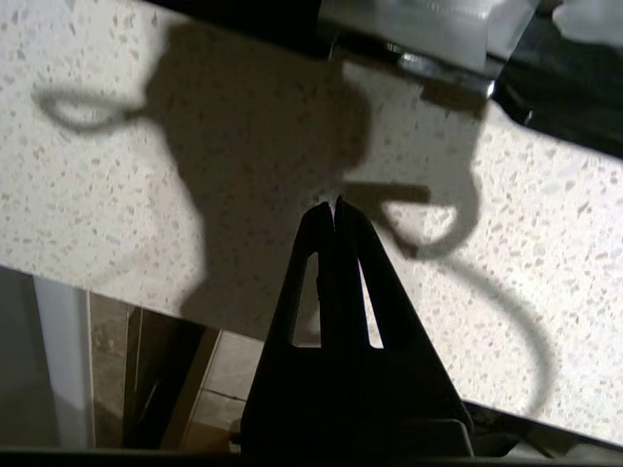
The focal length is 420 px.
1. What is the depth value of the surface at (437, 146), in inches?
6.2 inches
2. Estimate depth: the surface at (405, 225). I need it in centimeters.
18.1 centimeters
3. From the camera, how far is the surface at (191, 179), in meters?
0.178 meters
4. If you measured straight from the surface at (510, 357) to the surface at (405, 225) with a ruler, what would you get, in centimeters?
10.4 centimeters
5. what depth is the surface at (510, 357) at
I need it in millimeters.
225 millimeters
